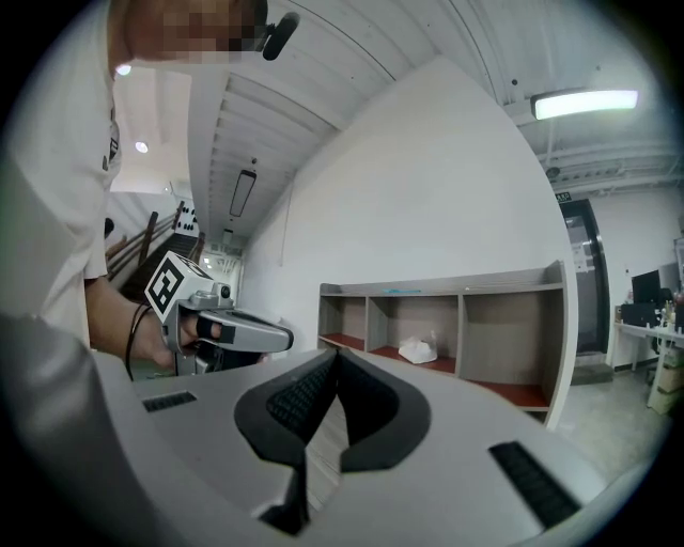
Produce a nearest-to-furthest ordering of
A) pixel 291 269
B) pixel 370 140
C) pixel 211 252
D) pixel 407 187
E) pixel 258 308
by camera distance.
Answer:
pixel 407 187, pixel 370 140, pixel 291 269, pixel 258 308, pixel 211 252

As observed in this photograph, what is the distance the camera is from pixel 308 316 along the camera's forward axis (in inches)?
44.23

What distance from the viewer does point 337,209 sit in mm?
1050

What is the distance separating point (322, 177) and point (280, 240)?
92.2cm

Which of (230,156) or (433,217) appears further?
(230,156)

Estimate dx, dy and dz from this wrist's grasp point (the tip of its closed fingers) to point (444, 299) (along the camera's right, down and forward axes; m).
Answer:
(0.346, 0.044, 0.388)

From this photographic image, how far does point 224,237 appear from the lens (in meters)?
3.362

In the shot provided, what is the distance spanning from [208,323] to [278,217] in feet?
7.493

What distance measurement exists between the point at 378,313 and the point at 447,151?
0.741m

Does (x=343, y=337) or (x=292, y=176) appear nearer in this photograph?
(x=343, y=337)

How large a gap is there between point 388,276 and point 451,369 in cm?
42.6

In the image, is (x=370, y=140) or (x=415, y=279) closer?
(x=415, y=279)

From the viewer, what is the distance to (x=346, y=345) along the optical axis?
2.068ft

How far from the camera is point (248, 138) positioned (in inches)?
53.11

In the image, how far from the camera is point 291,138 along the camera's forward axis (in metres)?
1.441

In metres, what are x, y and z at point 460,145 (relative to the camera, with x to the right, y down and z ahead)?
(0.472, -0.512, 0.474)

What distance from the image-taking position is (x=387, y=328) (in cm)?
63.8

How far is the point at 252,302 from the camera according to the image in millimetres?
2596

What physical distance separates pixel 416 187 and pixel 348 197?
462mm

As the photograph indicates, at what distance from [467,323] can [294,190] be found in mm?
2080

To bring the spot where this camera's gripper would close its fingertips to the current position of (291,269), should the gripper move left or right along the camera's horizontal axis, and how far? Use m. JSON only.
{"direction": "left", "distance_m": 0.489}

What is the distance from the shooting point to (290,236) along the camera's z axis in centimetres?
163.9

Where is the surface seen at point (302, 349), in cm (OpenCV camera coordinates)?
(-30.8, 58.9, 111.5)

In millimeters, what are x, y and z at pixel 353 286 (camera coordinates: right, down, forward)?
(46, 81, 817)

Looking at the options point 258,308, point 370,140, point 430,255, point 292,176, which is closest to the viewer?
point 430,255

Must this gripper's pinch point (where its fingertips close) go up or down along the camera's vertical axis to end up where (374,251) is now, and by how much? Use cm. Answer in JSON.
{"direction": "up", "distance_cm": 14.7}

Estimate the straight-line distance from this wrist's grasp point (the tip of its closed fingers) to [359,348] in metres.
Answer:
0.547
